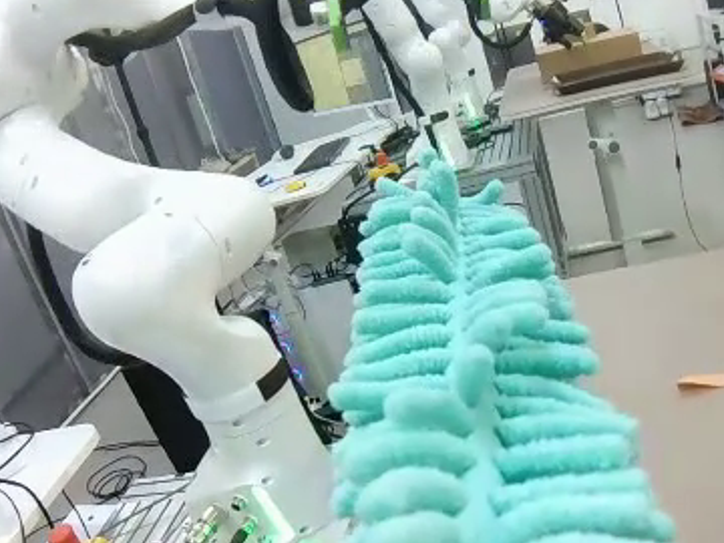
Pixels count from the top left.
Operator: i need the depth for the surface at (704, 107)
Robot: Looks like 4.92 m.
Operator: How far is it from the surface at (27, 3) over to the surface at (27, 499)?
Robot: Just about 0.62 m.
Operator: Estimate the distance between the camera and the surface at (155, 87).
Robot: 4.85 m, roughly.
